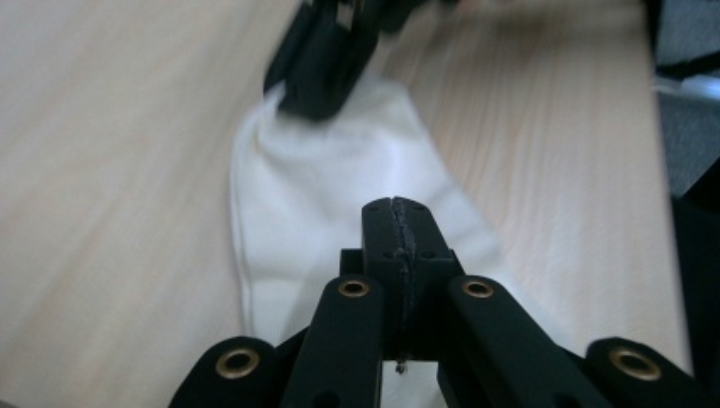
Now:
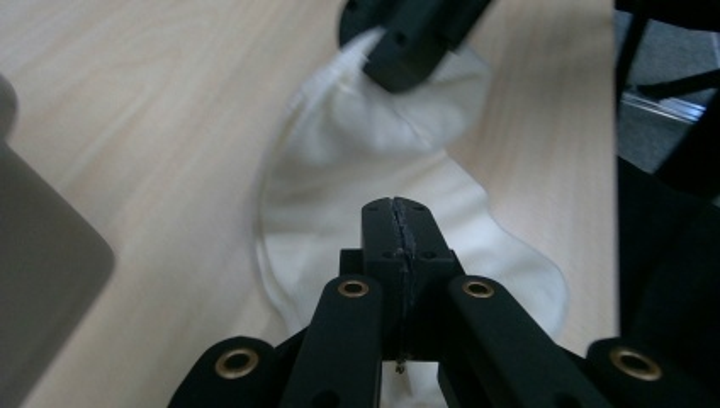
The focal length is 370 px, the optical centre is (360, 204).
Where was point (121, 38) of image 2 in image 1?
[79, 129]
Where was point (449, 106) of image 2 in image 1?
moved
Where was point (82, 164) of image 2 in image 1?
[32, 303]
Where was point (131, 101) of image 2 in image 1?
[90, 211]
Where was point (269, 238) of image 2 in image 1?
hidden
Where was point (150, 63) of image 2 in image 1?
[111, 159]
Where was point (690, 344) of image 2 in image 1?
out of view
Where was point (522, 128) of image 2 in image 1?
[551, 200]
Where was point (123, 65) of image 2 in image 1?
[80, 164]
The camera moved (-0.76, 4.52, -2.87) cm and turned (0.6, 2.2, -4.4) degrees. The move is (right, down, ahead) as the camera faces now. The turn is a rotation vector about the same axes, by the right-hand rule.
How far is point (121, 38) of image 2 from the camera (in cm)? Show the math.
Same point in image 1: (79, 129)
Lens distortion: small
Corrected for the turn = (79, 129) rotated by (-0.6, -2.2, 4.4) degrees = (63, 108)
Parallax in y = 108 - 38 = 70 px
Pixels from centre = 108 - 204 = -96 px
Depth = (focal length · move down - pixels from centre · move ahead) / parallax = (370 · 4.52 - (-96) · (-2.87)) / 70 = (1672.4 - 275.52) / 70 = 1396.88 / 70 = 20.0 cm
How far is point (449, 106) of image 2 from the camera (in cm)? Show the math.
Same point in image 1: it moved, so can't triangulate
Depth by eye ≈ 12.1 cm
